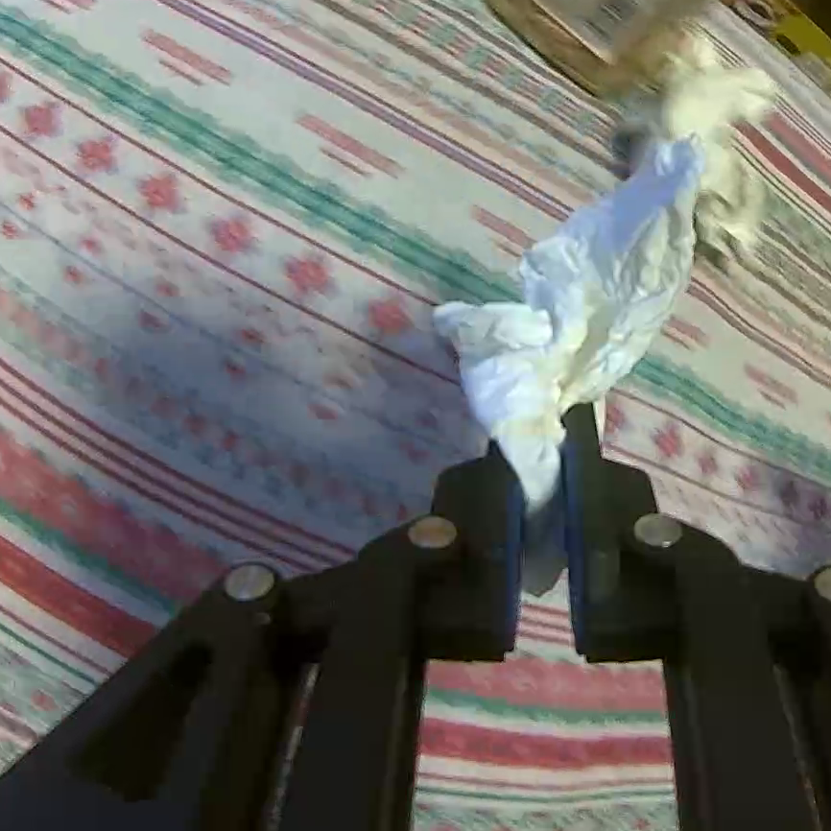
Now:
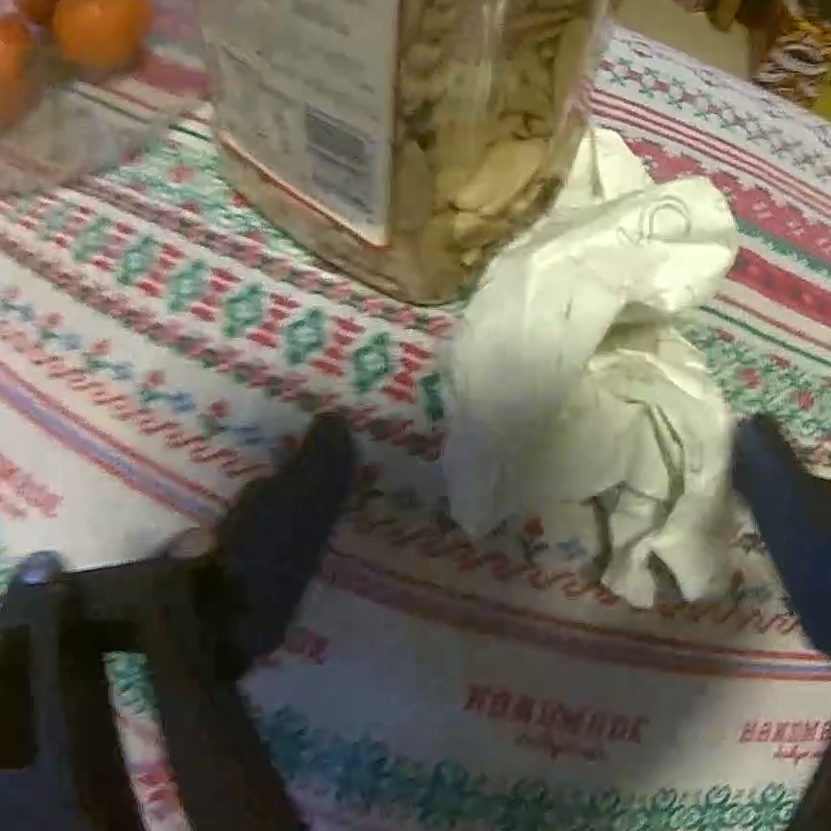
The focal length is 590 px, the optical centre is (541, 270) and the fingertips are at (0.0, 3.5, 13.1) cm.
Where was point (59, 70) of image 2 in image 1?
out of view
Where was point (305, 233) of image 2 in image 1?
[545, 45]
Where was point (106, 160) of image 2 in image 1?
out of view
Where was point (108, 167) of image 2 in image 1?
out of view
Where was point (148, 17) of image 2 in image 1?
out of view
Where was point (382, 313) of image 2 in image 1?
[584, 99]
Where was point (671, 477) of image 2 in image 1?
[738, 197]
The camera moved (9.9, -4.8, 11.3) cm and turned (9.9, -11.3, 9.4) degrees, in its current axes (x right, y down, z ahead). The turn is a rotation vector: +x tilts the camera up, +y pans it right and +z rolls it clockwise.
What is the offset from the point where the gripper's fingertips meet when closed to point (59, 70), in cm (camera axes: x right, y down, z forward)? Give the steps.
Match in image 1: out of view, so can't triangulate
Depth ≈ 13.9 cm
Right of the camera ≈ -16.1 cm
Down from the camera ≈ -6.7 cm
From the fingertips = (right, down, depth) - fingertips = (-16.1, -6.7, 13.9) - (0.0, 3.5, 13.1) = (-16.1, -10.2, 0.8) cm
Would the fingertips close on that exact spot? no
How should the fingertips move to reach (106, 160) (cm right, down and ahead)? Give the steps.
Match in image 1: out of view, so can't triangulate
Depth ≈ 13.9 cm
Right of the camera ≈ -13.0 cm
Down from the camera ≈ -3.3 cm
From the fingertips = (right, down, depth) - fingertips = (-13.0, -3.3, 13.9) - (0.0, 3.5, 13.1) = (-13.0, -6.8, 0.8) cm
Would the fingertips close on that exact spot? no
